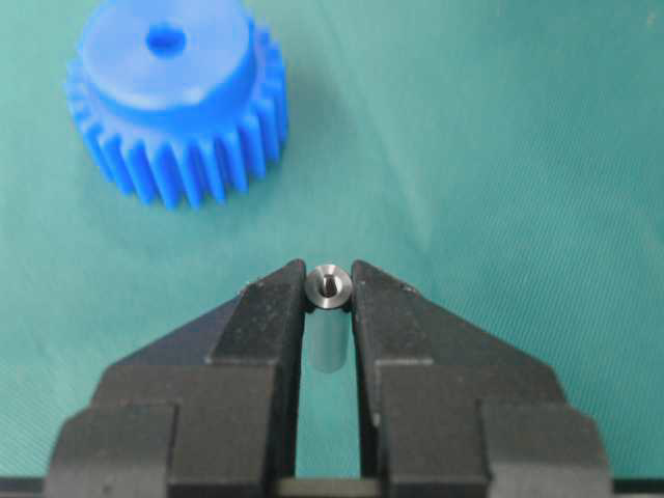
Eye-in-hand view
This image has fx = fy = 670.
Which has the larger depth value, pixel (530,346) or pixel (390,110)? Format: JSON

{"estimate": "pixel (390,110)"}

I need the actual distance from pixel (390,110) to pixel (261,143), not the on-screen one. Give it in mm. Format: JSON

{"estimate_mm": 58}

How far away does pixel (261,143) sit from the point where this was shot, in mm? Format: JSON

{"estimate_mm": 245}

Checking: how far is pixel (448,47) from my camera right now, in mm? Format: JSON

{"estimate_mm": 288}

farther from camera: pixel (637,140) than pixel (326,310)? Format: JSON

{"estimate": true}

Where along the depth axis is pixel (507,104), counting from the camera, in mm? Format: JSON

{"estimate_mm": 272}

